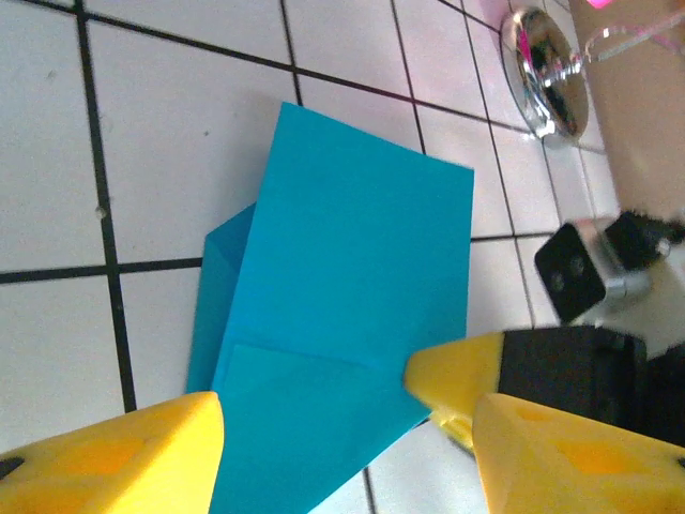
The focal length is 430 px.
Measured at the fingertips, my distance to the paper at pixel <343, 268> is 83 millimeters.
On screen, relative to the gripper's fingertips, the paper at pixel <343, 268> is higher.
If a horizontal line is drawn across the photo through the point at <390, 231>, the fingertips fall below it.
